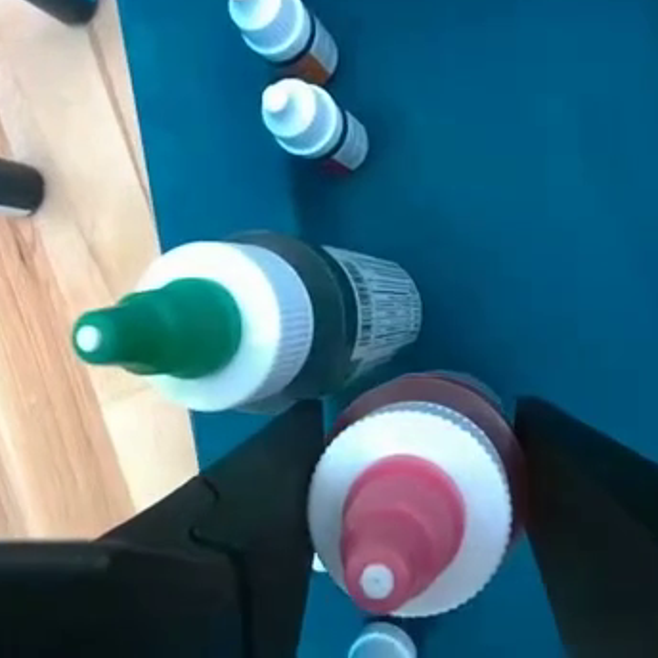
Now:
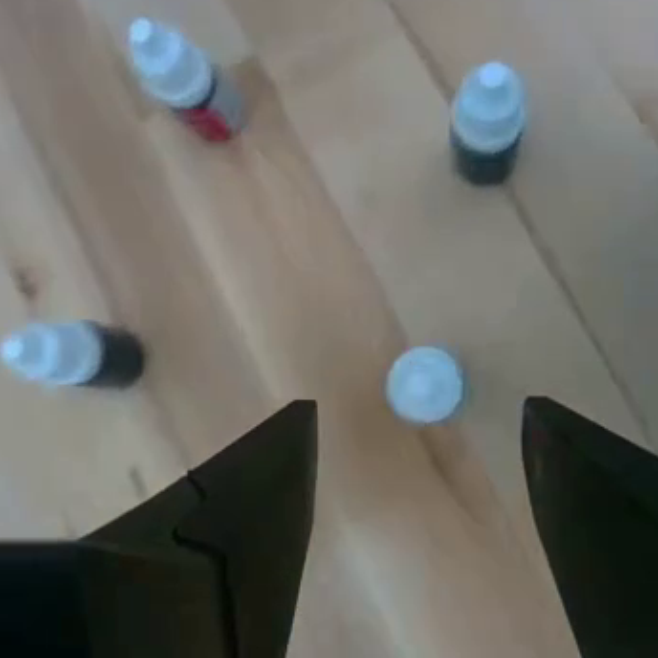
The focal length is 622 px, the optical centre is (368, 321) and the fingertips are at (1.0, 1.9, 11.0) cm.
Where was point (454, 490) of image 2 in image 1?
[30, 274]
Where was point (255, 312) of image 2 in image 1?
out of view
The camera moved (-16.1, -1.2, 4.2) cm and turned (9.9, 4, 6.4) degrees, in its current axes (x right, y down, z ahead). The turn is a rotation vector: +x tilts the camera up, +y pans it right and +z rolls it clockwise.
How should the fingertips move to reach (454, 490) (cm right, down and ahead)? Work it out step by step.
Match in image 1: (30, 274)
Lens distortion: small
Corrected for the turn = (30, 274) rotated by (-9.9, -4, -6.4) degrees = (-29, 424)
Shift in x = -29 - 454 = -483 px
Pixels from centre = -29 - 368 = -397 px
Depth = (focal length * move right - pixels from centre * move ahead) / shift = (622 * (-16.1) - (-397) * 4.2) / (-483) = (-10014.2 - (-1667.4)) / (-483) = -8346.8 / (-483) = 17.3 cm
Right of the camera = (x - centre x) * depth / focal length = (454 - 368) * 17.3 / 622 = 2.4 cm
Down from the camera = (y - centre y) * depth / focal length = (490 - 321) * 17.3 / 622 = 4.7 cm
From the fingertips = (right, down, depth) - fingertips = (2.4, 4.7, 17.3) - (1.0, 1.9, 11.0) = (1.4, 2.8, 6.3) cm
Is that point where the fingertips would close? no
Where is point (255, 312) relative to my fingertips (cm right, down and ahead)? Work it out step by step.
Match in image 1: out of view, so can't triangulate
Depth by eye ~ 18.7 cm
Right of the camera = (x - centre x) * depth / focal length = (255 - 368) * 18.7 / 622 = -3.4 cm
Down from the camera = (y - centre y) * depth / focal length = (312 - 321) * 18.7 / 622 = -0.3 cm
From the fingertips = (right, down, depth) - fingertips = (-3.4, -0.3, 18.7) - (1.0, 1.9, 11.0) = (-4.4, -2.2, 7.7) cm
Is that point where the fingertips would close? no
